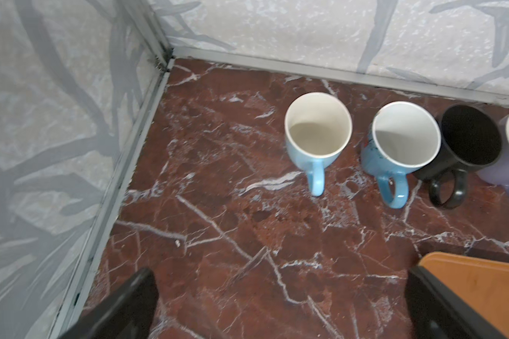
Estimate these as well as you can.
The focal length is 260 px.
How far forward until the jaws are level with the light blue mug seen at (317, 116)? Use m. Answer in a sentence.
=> Counting only the direction the gripper points, the light blue mug seen at (317, 116) is ahead of the jaw tips by 0.283 m.
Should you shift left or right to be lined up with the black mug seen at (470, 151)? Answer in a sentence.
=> In this image, the black mug seen at (470, 151) sits on the gripper's right.
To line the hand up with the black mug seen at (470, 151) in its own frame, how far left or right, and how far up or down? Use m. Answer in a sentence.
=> The alignment correction needed for the black mug seen at (470, 151) in the end effector's frame is 0.268 m right and 0.092 m down.
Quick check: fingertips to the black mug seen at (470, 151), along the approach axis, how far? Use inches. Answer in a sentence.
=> Projected onto the approach axis, the distance from the fingertips to the black mug seen at (470, 151) comes to 9.7 in.
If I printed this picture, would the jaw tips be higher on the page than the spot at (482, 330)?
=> Yes.
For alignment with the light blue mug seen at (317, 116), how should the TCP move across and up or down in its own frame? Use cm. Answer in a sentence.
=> The alignment correction needed for the light blue mug seen at (317, 116) in the end effector's frame is 5.6 cm right and 5.6 cm down.
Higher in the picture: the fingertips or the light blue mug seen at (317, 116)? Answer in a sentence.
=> In the picture, the light blue mug seen at (317, 116) appears higher than the fingertips.
